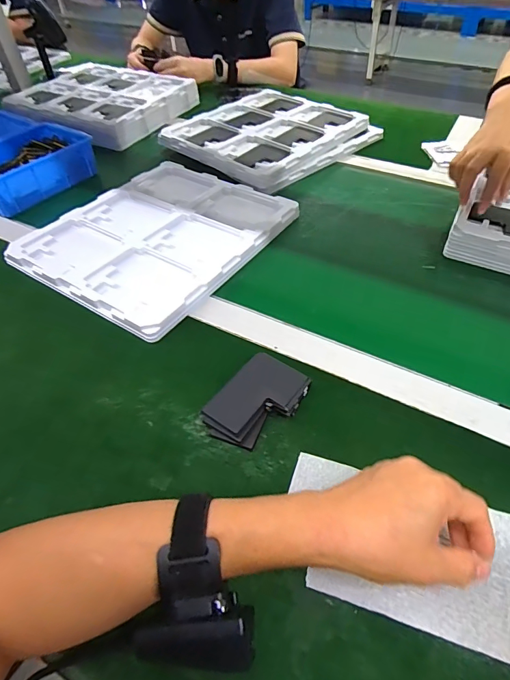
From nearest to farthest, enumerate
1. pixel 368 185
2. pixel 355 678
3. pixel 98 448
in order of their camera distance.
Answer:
pixel 355 678 → pixel 98 448 → pixel 368 185

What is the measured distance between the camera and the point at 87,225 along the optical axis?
592 mm

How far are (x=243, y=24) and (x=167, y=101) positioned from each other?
403mm

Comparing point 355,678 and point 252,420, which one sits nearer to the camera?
point 355,678

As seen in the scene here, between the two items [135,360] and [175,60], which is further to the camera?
[175,60]

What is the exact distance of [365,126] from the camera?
76.2 cm

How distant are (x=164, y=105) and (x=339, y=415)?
752 millimetres

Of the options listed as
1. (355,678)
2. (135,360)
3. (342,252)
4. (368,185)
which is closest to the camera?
(355,678)

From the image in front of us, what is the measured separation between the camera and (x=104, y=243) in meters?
0.557

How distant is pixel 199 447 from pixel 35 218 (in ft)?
1.691

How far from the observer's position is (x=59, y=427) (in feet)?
1.321

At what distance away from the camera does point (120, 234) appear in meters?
0.576

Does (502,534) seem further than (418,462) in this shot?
Yes

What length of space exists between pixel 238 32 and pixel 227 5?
6.0cm

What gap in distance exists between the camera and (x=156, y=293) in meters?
0.495

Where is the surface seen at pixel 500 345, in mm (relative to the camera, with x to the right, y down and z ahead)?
(323, 7, 519)

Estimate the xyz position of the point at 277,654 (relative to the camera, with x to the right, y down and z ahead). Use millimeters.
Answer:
(16, 208, 279)

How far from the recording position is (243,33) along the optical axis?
1042 millimetres

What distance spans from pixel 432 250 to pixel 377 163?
0.248 m

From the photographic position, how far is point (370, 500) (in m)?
0.250

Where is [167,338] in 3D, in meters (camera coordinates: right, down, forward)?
(-0.097, -0.003, 0.465)

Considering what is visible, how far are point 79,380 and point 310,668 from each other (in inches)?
12.68

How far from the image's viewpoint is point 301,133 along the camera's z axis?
746mm
